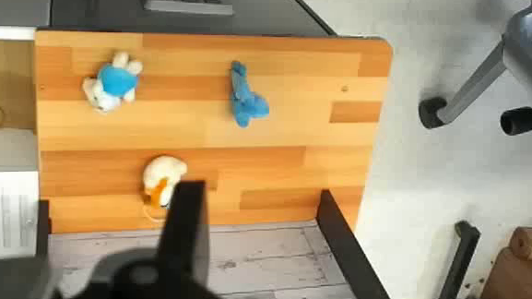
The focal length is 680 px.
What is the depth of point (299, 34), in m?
0.774
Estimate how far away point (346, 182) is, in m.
0.863
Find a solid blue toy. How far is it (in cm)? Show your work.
Location: (249, 103)
Opposite edges: (230, 73), (254, 117)
Size in pixels = sqrt((254 - 230)^2 + (117 - 73)^2) = 50 px
Actual size: about 5.7 cm
Distance from the camera = focal length * actual size / size in pixels = 680 * 5.7 / 50 = 77.5 cm
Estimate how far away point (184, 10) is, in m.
0.791
